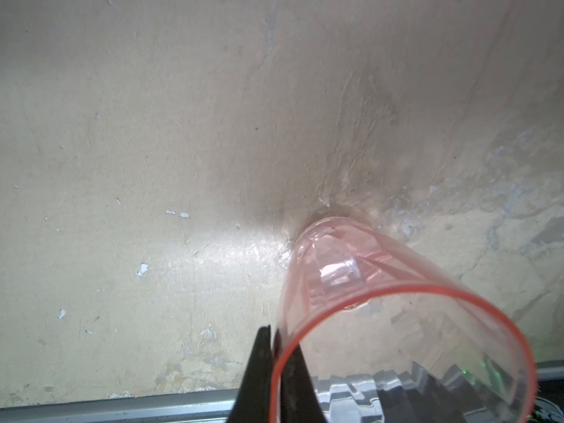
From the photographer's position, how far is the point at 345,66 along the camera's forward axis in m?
0.13

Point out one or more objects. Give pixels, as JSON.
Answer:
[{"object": "salmon cup", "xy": [379, 263]}]

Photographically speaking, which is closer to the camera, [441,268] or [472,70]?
[472,70]

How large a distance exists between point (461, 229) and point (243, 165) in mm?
146

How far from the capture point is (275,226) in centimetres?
16.0

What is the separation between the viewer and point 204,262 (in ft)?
0.55

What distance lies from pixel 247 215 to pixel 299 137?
0.188 ft

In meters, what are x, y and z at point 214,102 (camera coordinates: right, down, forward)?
(-0.040, -0.061, 0.140)

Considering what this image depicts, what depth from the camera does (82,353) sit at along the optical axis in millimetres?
191

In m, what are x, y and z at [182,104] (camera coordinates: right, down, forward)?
(-0.060, -0.060, 0.140)

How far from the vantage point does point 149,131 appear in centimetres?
14.5

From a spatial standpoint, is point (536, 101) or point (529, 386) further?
point (529, 386)

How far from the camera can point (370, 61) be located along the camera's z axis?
0.13 m

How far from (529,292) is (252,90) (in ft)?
0.73

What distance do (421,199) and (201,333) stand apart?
7.10 inches

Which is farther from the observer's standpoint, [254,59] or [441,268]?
[441,268]

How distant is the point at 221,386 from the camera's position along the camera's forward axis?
197 mm

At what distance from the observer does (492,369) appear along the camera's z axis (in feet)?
0.63
